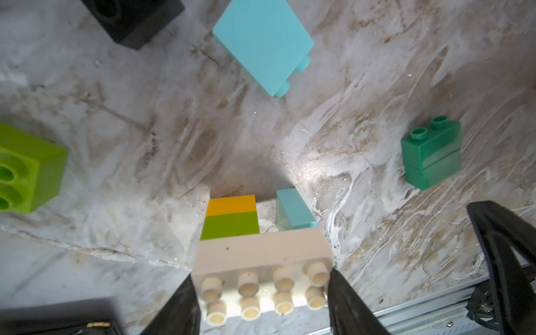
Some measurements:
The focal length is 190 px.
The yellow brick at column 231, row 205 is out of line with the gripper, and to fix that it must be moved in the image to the right.
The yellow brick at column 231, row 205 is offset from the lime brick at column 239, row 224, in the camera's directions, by 0.3 inches to the left, 0.3 inches up and 0.6 inches forward.
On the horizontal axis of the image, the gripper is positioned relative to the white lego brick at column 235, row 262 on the right.
